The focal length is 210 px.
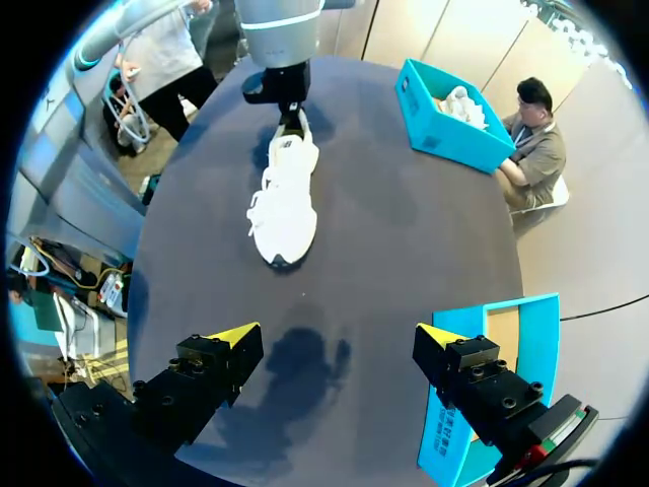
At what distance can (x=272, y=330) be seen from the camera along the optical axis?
327mm

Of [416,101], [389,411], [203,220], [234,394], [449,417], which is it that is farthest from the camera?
[416,101]

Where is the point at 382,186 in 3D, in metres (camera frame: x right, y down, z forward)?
(0.095, -0.137, 0.444)

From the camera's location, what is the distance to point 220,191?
38.7cm

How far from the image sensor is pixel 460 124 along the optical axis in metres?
0.384

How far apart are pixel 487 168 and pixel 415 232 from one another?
0.385 metres

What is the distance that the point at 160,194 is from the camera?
0.362 metres

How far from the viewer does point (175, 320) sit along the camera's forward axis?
11.70 inches

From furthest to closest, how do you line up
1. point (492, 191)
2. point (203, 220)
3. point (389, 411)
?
point (492, 191) > point (203, 220) > point (389, 411)

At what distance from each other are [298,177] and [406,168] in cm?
27.8

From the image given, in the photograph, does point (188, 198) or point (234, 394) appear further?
point (188, 198)

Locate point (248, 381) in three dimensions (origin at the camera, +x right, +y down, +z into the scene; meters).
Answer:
(-0.155, 0.227, 0.291)

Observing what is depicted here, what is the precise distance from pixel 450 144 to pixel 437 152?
4.7 cm

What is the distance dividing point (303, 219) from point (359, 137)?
302mm

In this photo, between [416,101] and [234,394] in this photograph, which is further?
[416,101]

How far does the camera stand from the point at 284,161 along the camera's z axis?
327 millimetres

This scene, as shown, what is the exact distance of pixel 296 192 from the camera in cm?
32.4

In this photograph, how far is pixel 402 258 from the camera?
1.310 feet

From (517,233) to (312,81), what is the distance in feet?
5.759

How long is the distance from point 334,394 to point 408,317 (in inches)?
7.60

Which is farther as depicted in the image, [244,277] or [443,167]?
[443,167]

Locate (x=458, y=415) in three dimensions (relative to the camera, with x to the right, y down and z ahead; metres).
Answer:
(0.191, 0.264, 0.222)

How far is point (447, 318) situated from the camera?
0.327 meters
